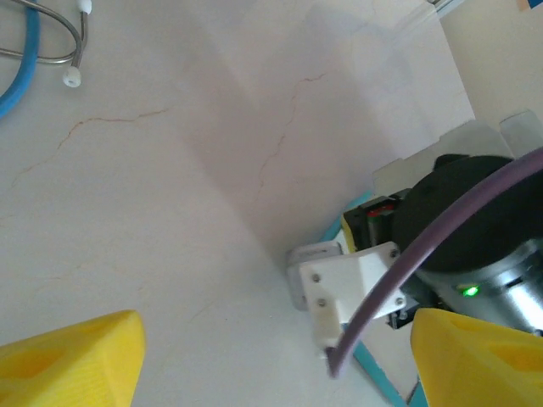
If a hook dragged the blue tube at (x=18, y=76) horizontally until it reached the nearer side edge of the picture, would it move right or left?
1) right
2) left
2
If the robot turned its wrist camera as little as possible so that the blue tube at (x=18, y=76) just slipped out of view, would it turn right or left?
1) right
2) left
1
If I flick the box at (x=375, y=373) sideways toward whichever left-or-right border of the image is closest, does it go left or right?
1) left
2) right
2
